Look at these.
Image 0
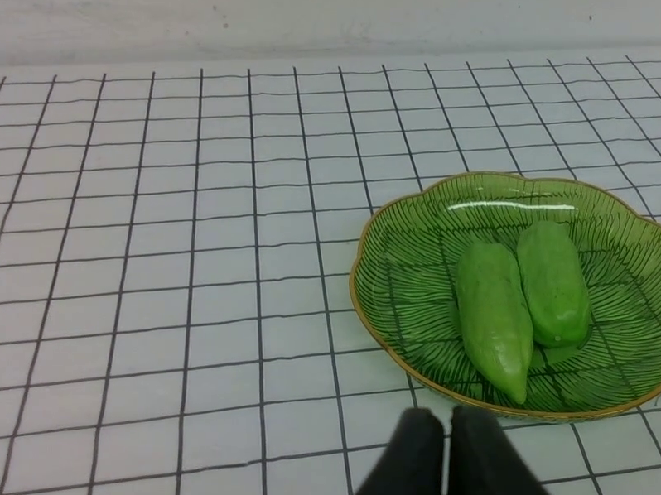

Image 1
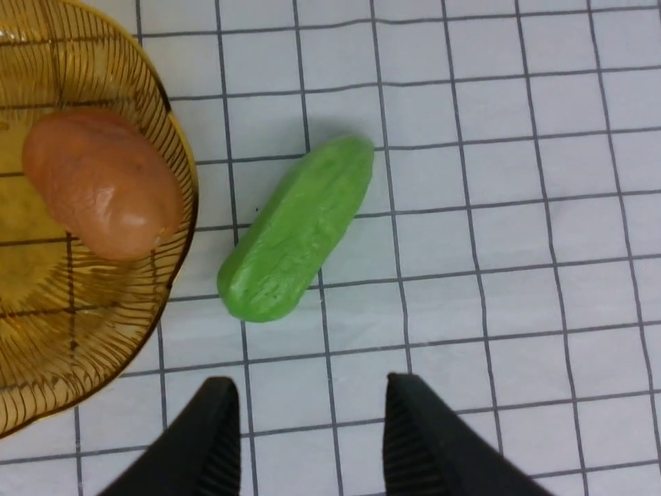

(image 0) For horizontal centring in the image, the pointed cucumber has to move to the left.
